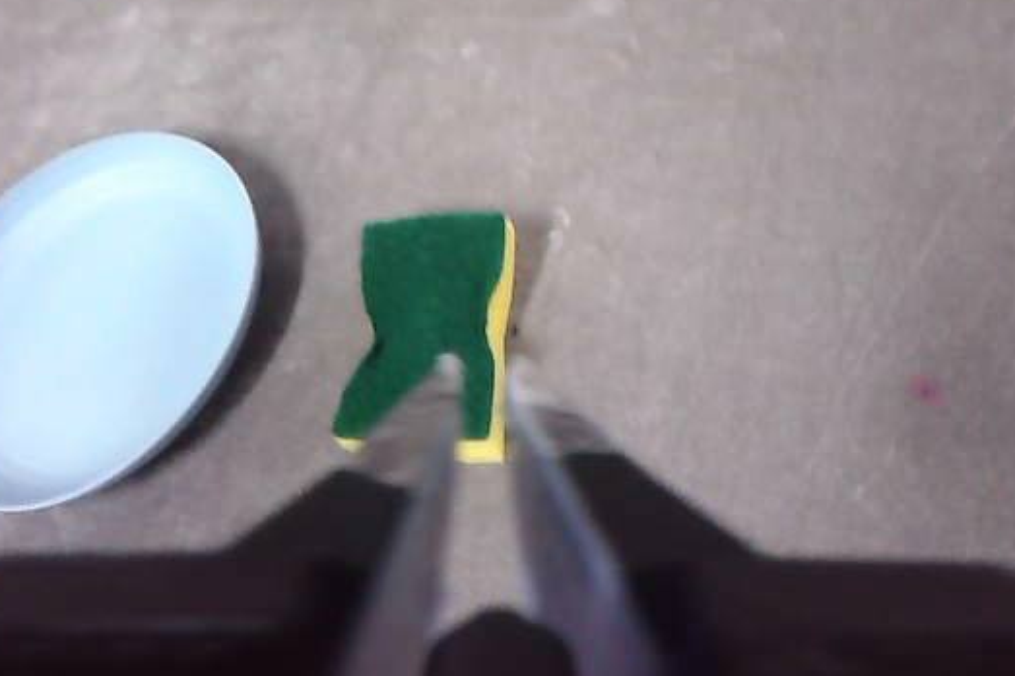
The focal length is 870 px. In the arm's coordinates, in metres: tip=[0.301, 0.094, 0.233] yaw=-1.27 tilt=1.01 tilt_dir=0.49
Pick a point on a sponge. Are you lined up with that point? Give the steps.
Sponge: at (422, 300)
Where the gripper would land if lowered straight down: (655, 640)
Error right in the image ≈ -0.080 m
Error up in the image ≈ 0.124 m
Image right, in the arm's axes = (cos(yaw), sin(yaw)) = (cos(-1.27), sin(-1.27)) = (0.296, -0.955)
Image up, in the arm's axes = (-sin(yaw), cos(yaw)) = (0.955, 0.296)
Move = error right × image right + error up × image up = -0.080 × (0.296, -0.955) + 0.124 × (0.955, 0.296) = (0.095, 0.113) m
Target = tip + move = (0.301, 0.094) + (0.095, 0.113) = (0.396, 0.207) m
Distance to move = √(0.095² + 0.113²) = 0.148 m
Lined up (within 0.02 m)? 0.148 ≥ 0.02, so no
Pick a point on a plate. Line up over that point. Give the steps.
Plate: at (78, 317)
Where the gripper would land if lowered straight down: (655, 640)
Error right in the image ≈ -0.283 m
Error up in the image ≈ 0.161 m
Image right, in the arm's axes = (cos(yaw), sin(yaw)) = (cos(-1.27), sin(-1.27)) = (0.296, -0.955)
Image up, in the arm's axes = (-sin(yaw), cos(yaw)) = (0.955, 0.296)
Move = error right × image right + error up × image up = -0.283 × (0.296, -0.955) + 0.161 × (0.955, 0.296) = (0.070, 0.318) m
Target = tip + move = (0.301, 0.094) + (0.070, 0.318) = (0.371, 0.412) m
Distance to move = √(0.070² + 0.318²) = 0.326 m
Lined up before moving (within 0.02 m)? 0.326 ≥ 0.02, so no
